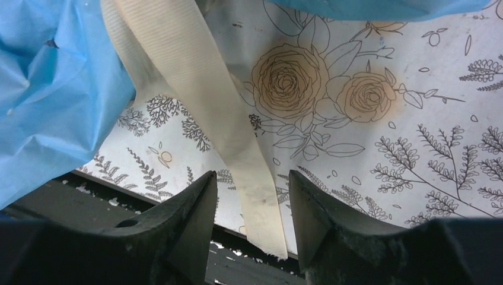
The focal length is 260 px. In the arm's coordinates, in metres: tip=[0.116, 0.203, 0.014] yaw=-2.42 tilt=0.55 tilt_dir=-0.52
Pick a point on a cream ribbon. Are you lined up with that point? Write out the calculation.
Cream ribbon: at (163, 41)
Going straight down, the gripper lands at: (255, 170)
Offset right in the picture ≈ -0.022 m
Offset up in the picture ≈ 0.072 m
Picture right, in the arm's axes = (cos(yaw), sin(yaw)) = (cos(-2.42), sin(-2.42)) = (-0.751, -0.661)
Picture up, in the arm's axes = (-sin(yaw), cos(yaw)) = (0.661, -0.751)
Move = offset right × picture right + offset up × picture up = -0.022 × (-0.751, -0.661) + 0.072 × (0.661, -0.751) = (0.064, -0.040) m
New position = tip + move = (0.116, 0.203) + (0.064, -0.040) = (0.180, 0.163) m
Distance to move = √(0.064² + (-0.040)²) = 0.075 m
Lined up (within 0.02 m)? 0.075 ≥ 0.02, so no
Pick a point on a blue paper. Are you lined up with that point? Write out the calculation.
Blue paper: at (67, 89)
Going straight down, the gripper lands at: (255, 170)
Offset right in the picture ≈ -0.074 m
Offset up in the picture ≈ 0.054 m
Picture right, in the arm's axes = (cos(yaw), sin(yaw)) = (cos(-2.42), sin(-2.42)) = (-0.751, -0.661)
Picture up, in the arm's axes = (-sin(yaw), cos(yaw)) = (0.661, -0.751)
Move = offset right × picture right + offset up × picture up = -0.074 × (-0.751, -0.661) + 0.054 × (0.661, -0.751) = (0.091, 0.008) m
New position = tip + move = (0.116, 0.203) + (0.091, 0.008) = (0.207, 0.211) m
Distance to move = √(0.091² + 0.008²) = 0.091 m
Lined up (within 0.02 m)? 0.091 ≥ 0.02, so no
